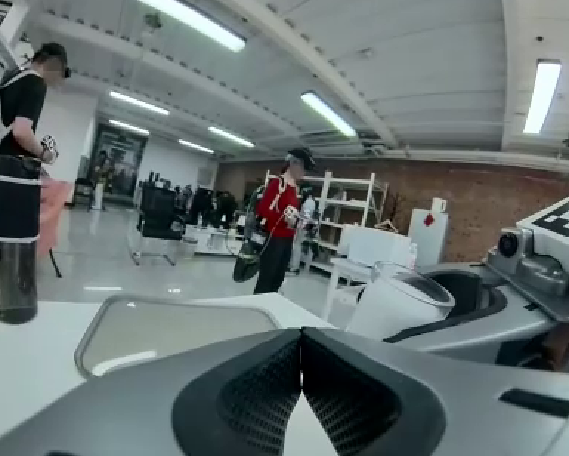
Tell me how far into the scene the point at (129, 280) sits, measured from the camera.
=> about 2.137 meters
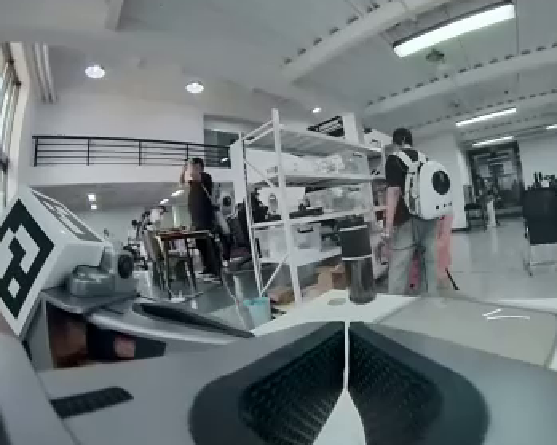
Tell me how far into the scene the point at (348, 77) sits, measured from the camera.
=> about 3.043 meters
